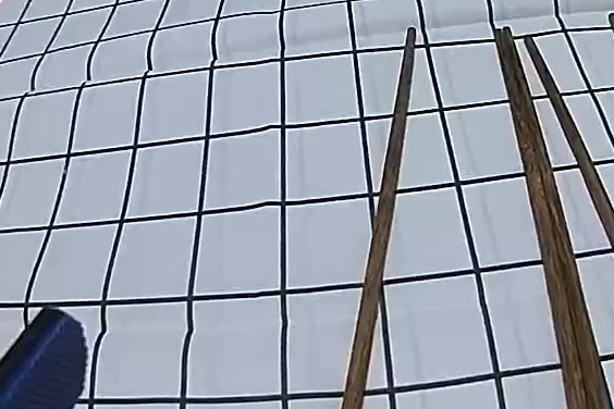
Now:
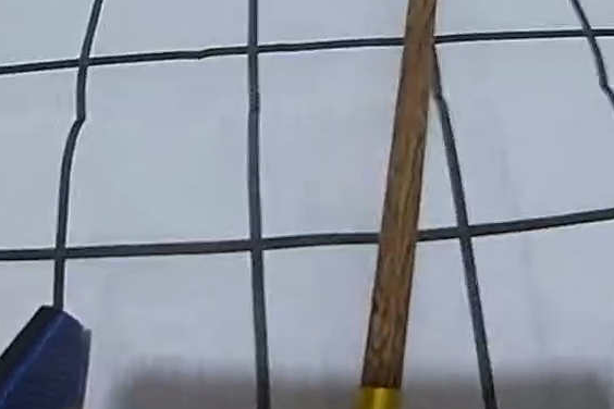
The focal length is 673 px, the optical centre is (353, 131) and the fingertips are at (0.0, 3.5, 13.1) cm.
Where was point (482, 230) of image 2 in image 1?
[400, 389]
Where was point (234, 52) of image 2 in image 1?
[273, 294]
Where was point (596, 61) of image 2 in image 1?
[479, 290]
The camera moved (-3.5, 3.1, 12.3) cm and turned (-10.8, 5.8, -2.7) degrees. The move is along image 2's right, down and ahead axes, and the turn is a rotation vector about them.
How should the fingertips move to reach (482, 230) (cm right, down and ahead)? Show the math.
In image 1: (400, 389)
Lens distortion: large, but it mostly cancels out here
Corrected for the turn = (400, 389) rotated by (10.8, -5.8, 2.7) degrees = (322, 252)
Shift in x = 322 - 482 = -160 px
Pixels from centre = 322 - 353 = -31 px
Depth = (focal length * move right - pixels from centre * move ahead) / shift = (673 * (-3.5) - (-31) * 12.3) / (-160) = (-2355.5 - (-381.3)) / (-160) = -1974.2 / (-160) = 12.3 cm
Right of the camera = (x - centre x) * depth / focal length = (482 - 353) * 12.3 / 673 = 2.4 cm
Down from the camera = (y - centre y) * depth / focal length = (230 - 131) * 12.3 / 673 = 1.8 cm
Offset = (right, down, depth) - fingertips = (2.4, 1.8, 12.3) - (0.0, 3.5, 13.1) = (2.4, -1.7, -0.8) cm
Between the fingers? maybe
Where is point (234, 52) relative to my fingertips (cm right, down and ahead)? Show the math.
In image 1: (273, 294)
Lens distortion: too large to triangulate
Depth by eye ≈ 14.9 cm
Right of the camera = (x - centre x) * depth / focal length = (234 - 353) * 14.9 / 673 = -2.6 cm
Down from the camera = (y - centre y) * depth / focal length = (52 - 131) * 14.9 / 673 = -1.7 cm
Offset = (right, down, depth) - fingertips = (-2.6, -1.7, 14.9) - (0.0, 3.5, 13.1) = (-2.6, -5.2, 1.8) cm
Between the fingers? no
